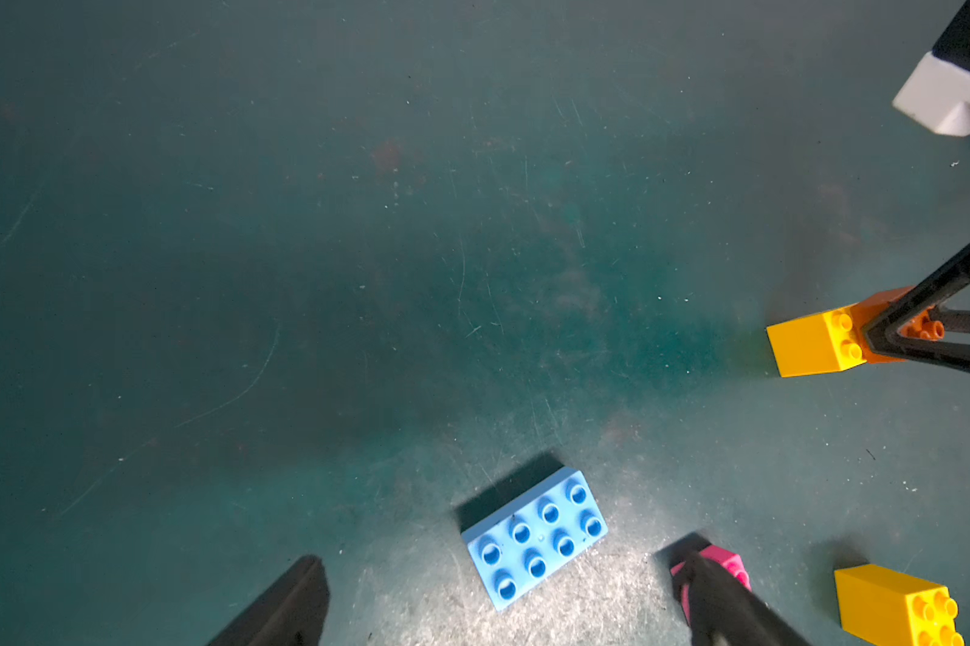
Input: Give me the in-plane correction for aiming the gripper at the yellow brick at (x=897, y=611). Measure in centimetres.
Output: right: 20.8, down: 12.3
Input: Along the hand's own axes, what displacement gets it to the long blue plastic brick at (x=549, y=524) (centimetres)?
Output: right: 1.9, down: 5.9, forward: 7.0
